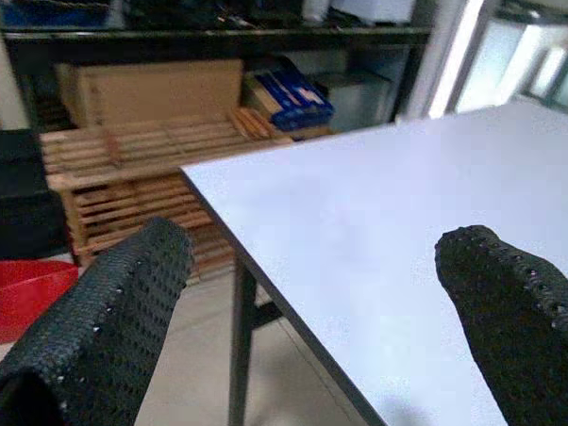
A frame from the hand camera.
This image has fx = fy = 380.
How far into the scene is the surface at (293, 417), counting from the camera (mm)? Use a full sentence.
The estimated depth of the surface at (293, 417) from the camera is 906 millimeters.
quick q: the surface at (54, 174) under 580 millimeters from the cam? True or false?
false
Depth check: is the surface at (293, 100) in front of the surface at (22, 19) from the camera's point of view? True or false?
false
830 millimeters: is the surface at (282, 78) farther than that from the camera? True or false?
true
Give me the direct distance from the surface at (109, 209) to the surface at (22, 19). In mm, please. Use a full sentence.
The distance from the surface at (109, 209) to the surface at (22, 19) is 487 millimeters.
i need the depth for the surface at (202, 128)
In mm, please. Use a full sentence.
The surface at (202, 128) has a depth from the camera of 1012 millimeters.
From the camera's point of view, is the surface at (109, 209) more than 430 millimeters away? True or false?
true
